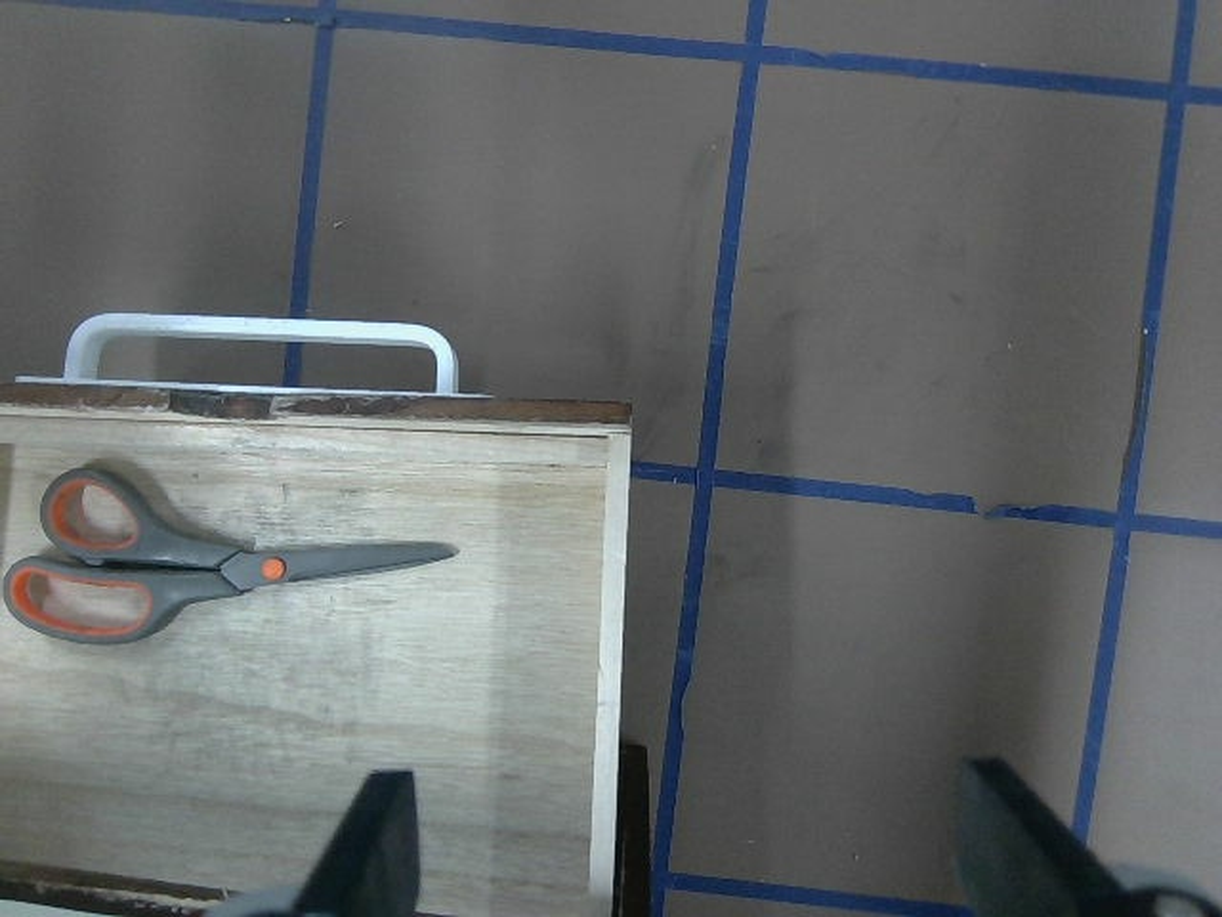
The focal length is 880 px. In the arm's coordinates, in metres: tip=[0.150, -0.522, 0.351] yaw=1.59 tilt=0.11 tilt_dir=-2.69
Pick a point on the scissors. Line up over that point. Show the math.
Scissors: pixel (146, 568)
Where the gripper would land: (666, 563)
Gap right in the image ≈ -0.237 m
Gap up in the image ≈ 0.013 m
Image right, in the arm's axes = (cos(yaw), sin(yaw)) = (cos(1.59), sin(1.59)) = (-0.019, 1.000)
Image up, in the arm's axes = (-sin(yaw), cos(yaw)) = (-1.000, -0.019)
Move = gap right × image right + gap up × image up = -0.237 × (-0.019, 1.000) + 0.013 × (-1.000, -0.019) = (-0.008, -0.237) m
Target = tip + move = (0.150, -0.522) + (-0.008, -0.237) = (0.142, -0.759) m
Length of the move = √((-0.008)² + (-0.237)²) = 0.237 m
Lined up before the move (within 0.02 m)? 0.237 ≥ 0.02, so no
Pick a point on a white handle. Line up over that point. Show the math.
White handle: pixel (96, 333)
Where the gripper would land: (666, 563)
Gap right in the image ≈ -0.248 m
Gap up in the image ≈ 0.118 m
Image right, in the arm's axes = (cos(yaw), sin(yaw)) = (cos(1.59), sin(1.59)) = (-0.019, 1.000)
Image up, in the arm's axes = (-sin(yaw), cos(yaw)) = (-1.000, -0.019)
Move = gap right × image right + gap up × image up = -0.248 × (-0.019, 1.000) + 0.118 × (-1.000, -0.019) = (-0.113, -0.250) m
Target = tip + move = (0.150, -0.522) + (-0.113, -0.250) = (0.037, -0.772) m
Length of the move = √((-0.113)² + (-0.250)²) = 0.274 m
Lined up before the move (within 0.02 m)? 0.274 ≥ 0.02, so no
